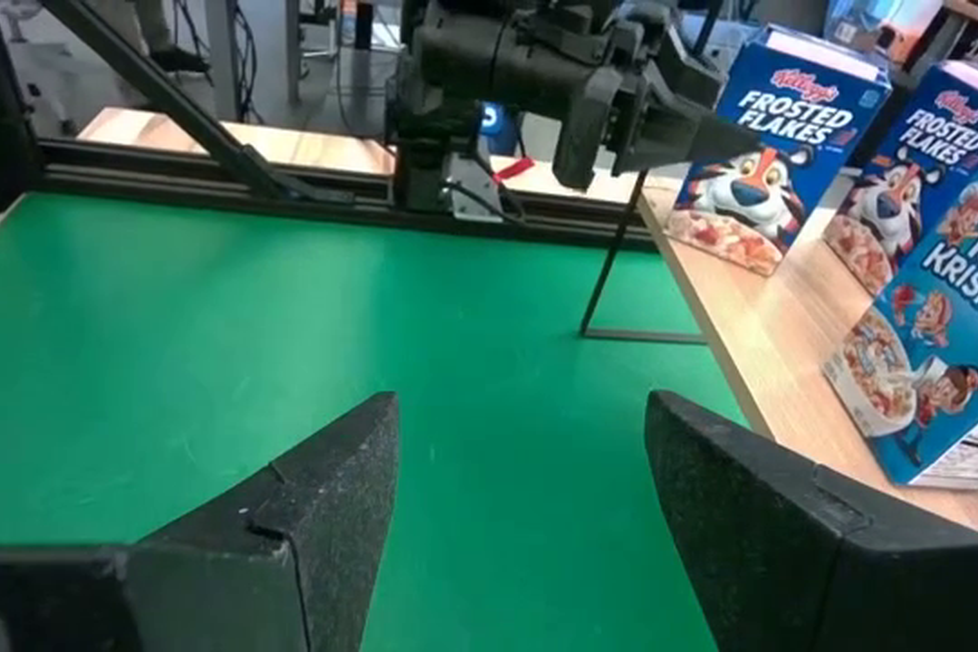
the blue box at pixel column 975, row 118 approach-axis distance ahead of gripper (cm) = 23.1
fingertip centering move for the blue box at pixel column 975, row 118 (cm; use signs: + is right and up) = [25.1, 4.8]
